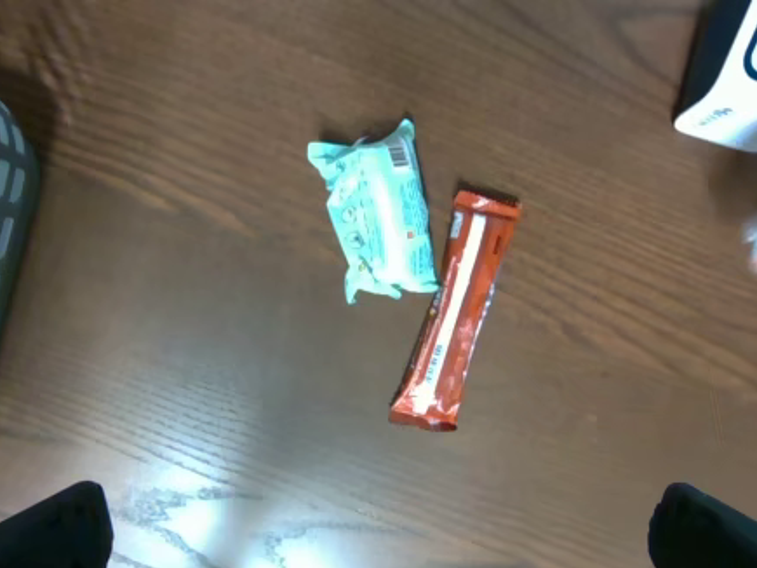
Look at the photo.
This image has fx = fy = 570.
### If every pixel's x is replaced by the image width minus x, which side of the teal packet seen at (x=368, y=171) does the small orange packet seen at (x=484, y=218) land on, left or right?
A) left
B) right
A

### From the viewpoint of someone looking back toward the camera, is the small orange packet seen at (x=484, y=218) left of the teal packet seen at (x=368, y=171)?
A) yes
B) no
A

